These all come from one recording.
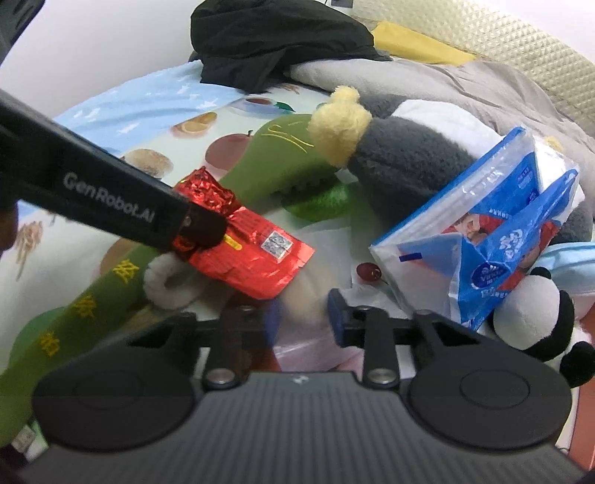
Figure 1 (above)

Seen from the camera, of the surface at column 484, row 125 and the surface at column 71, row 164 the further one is the surface at column 484, row 125.
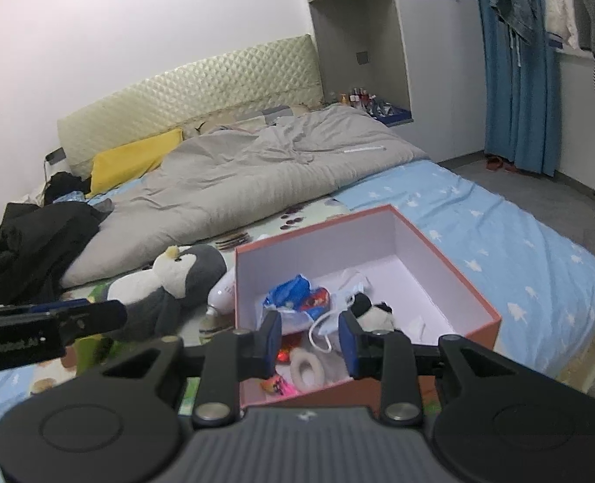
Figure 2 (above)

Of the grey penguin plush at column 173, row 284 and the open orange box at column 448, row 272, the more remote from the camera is the grey penguin plush.
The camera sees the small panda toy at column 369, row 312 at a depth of 15.9 in.
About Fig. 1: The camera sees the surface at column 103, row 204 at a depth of 2.5 in.
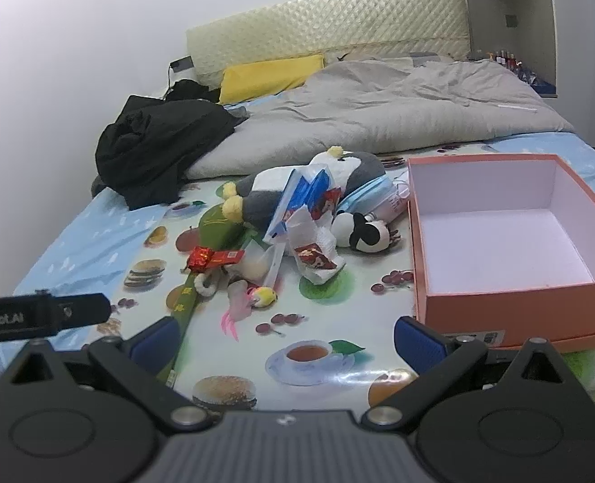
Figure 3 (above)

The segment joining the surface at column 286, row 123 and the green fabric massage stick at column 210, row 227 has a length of 21.4 in.
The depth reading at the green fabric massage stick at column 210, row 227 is 25.3 in.
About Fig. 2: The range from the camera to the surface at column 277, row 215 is 35.0 in.
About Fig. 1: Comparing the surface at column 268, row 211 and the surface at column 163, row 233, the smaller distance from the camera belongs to the surface at column 163, row 233.
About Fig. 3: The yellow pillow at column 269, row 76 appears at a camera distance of 70.0 in.
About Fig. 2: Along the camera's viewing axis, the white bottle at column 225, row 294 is 23.1 in out.
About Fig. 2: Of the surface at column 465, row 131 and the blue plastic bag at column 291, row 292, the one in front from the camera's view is the blue plastic bag at column 291, row 292.
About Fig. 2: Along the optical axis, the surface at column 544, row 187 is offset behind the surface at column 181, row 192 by 26.8 in.
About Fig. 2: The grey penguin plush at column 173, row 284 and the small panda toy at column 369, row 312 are 14.7 in apart.
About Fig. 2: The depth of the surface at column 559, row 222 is 55.3 in.
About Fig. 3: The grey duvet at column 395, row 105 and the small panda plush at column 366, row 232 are 21.5 in apart.
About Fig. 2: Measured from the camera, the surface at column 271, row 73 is 74.1 in away.
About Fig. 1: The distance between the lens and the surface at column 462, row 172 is 5.8 in.
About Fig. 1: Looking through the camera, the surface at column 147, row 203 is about 3.0 in away.
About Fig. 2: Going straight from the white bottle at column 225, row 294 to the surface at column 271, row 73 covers 69.1 in.
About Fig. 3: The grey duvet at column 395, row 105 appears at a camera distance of 34.7 in.
